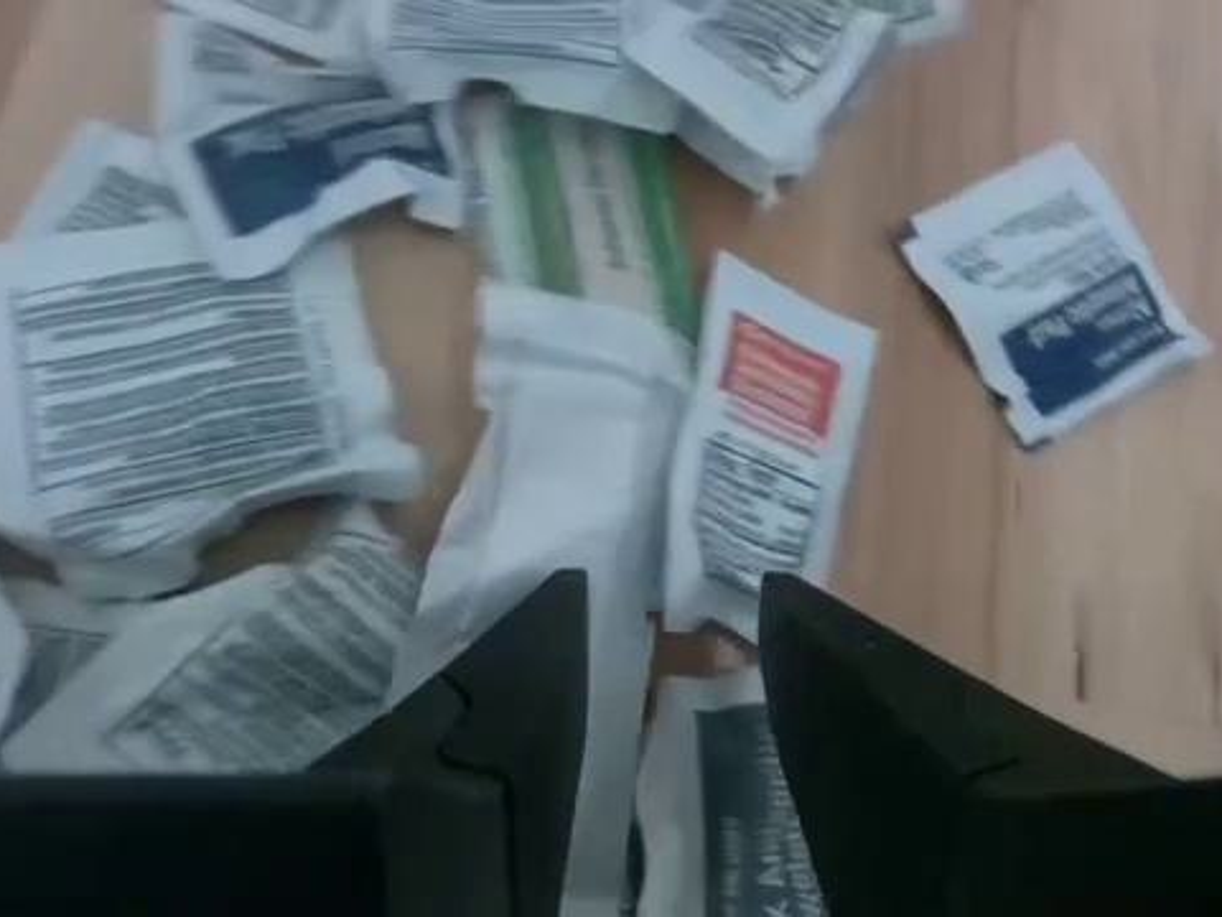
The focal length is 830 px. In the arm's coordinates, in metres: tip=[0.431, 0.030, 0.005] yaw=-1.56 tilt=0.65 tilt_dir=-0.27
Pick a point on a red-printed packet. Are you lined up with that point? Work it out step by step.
Red-printed packet: at (762, 472)
Going straight down, the gripper lands at: (662, 608)
Gap right in the image ~ 0.016 m
Gap up in the image ~ 0.020 m
Image right, in the arm's axes = (cos(yaw), sin(yaw)) = (cos(-1.56), sin(-1.56)) = (0.011, -1.000)
Image up, in the arm's axes = (-sin(yaw), cos(yaw)) = (1.000, 0.011)
Move = gap right * image right + gap up * image up = 0.016 * (0.011, -1.000) + 0.020 * (1.000, 0.011) = (0.020, -0.016) m
New position = tip + move = (0.431, 0.030) + (0.020, -0.016) = (0.451, 0.014) m
Distance to move = sqrt(0.020**2 + (-0.016)**2) = 0.026 m
Lined up (within 0.02 m)? 0.026 >= 0.02, so no
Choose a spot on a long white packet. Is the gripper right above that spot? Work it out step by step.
Long white packet: at (556, 497)
Going straight down, the gripper lands at: (662, 608)
Gap right in the image ~ -0.015 m
Gap up in the image ~ 0.014 m
Image right, in the arm's axes = (cos(yaw), sin(yaw)) = (cos(-1.56), sin(-1.56)) = (0.011, -1.000)
Image up, in the arm's axes = (-sin(yaw), cos(yaw)) = (1.000, 0.011)
Move = gap right * image right + gap up * image up = -0.015 * (0.011, -1.000) + 0.014 * (1.000, 0.011) = (0.014, 0.015) m
New position = tip + move = (0.431, 0.030) + (0.014, 0.015) = (0.445, 0.045) m
Distance to move = sqrt(0.014**2 + 0.015**2) = 0.021 m
Lined up (within 0.02 m)? 0.021 >= 0.02, so no
